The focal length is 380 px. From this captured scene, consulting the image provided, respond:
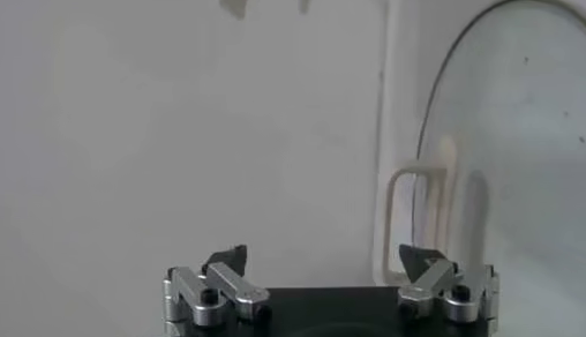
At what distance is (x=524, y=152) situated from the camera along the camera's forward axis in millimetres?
209

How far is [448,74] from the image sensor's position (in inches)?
12.37

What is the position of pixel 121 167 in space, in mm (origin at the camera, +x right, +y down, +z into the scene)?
(-288, -1, 643)

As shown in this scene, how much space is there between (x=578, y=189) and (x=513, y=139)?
0.059 meters

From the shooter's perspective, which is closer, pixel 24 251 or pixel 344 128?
pixel 344 128

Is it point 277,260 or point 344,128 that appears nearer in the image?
point 344,128

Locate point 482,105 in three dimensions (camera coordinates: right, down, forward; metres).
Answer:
(0.131, -0.043, 0.255)

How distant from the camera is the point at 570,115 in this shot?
173 mm

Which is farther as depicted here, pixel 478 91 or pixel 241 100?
pixel 241 100

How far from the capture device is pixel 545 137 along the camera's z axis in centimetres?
19.1

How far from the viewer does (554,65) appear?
18.5 centimetres

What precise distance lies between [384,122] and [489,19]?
1.098 ft

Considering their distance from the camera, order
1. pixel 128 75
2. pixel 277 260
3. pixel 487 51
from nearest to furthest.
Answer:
1. pixel 487 51
2. pixel 128 75
3. pixel 277 260

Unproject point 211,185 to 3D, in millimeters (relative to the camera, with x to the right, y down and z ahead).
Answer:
(-137, 28, 644)

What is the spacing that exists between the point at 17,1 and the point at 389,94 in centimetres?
59.0

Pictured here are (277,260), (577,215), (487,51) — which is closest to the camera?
(577,215)

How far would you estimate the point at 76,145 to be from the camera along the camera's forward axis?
637 millimetres

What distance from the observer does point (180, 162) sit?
0.638 metres

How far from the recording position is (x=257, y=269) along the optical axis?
2.201 ft

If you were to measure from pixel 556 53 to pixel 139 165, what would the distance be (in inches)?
23.77

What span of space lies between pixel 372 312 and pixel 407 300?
0.015 metres

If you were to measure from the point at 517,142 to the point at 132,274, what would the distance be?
658mm

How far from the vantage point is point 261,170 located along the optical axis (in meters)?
0.636
